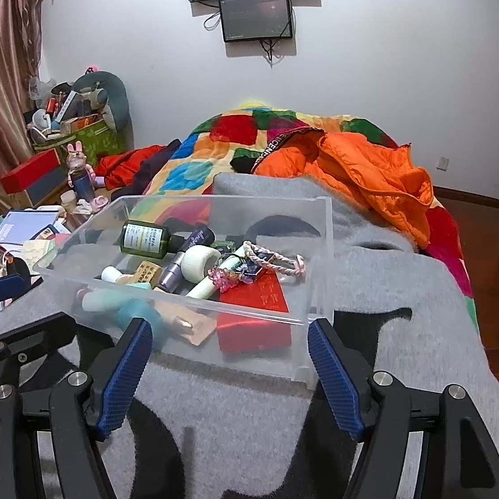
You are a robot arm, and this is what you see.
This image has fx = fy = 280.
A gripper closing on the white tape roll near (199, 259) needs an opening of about 3.9 centimeters.
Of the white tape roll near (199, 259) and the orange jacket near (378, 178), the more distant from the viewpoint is the orange jacket.
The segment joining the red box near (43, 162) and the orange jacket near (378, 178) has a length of 132.1 centimeters.
